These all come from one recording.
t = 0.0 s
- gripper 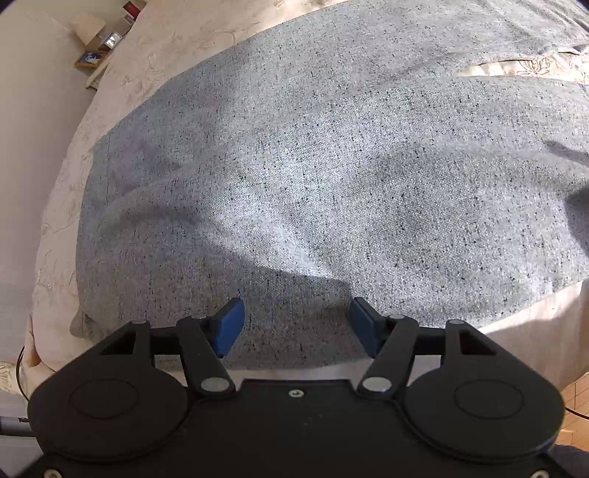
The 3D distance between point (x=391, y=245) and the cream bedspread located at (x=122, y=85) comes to 641 mm.
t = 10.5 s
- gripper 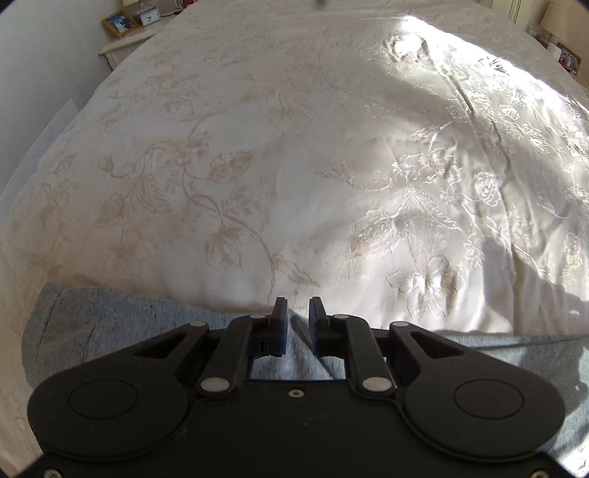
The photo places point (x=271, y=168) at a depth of 327 mm.
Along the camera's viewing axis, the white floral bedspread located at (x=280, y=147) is 345 mm out.
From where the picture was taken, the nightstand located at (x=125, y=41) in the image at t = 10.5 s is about 965 mm away.
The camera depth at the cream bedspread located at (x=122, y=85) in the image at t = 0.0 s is 445 mm.
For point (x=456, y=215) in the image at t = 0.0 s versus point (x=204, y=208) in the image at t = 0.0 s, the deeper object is point (x=204, y=208) in the image at t = 0.0 s.
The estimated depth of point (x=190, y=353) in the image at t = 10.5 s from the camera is 74 mm.
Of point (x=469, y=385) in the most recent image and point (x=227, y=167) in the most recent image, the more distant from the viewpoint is point (x=227, y=167) in the most recent image.
